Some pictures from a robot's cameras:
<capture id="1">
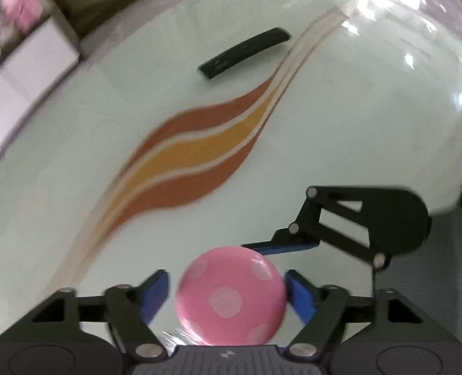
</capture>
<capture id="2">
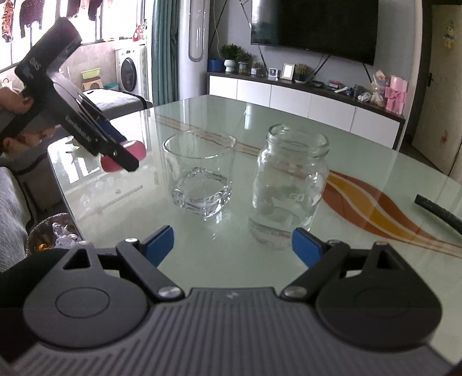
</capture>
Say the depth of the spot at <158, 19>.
approx. 1.760m
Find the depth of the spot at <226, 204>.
approx. 0.283m
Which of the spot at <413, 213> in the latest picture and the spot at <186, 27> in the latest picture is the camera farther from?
the spot at <186, 27> in the latest picture
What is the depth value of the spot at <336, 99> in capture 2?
approx. 1.373m
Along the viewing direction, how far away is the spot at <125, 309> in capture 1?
approx. 0.076m
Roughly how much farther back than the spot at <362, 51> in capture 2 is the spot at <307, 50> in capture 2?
approx. 0.357m
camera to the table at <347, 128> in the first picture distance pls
approx. 0.312m
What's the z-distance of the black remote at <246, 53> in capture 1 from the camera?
approx. 0.370m
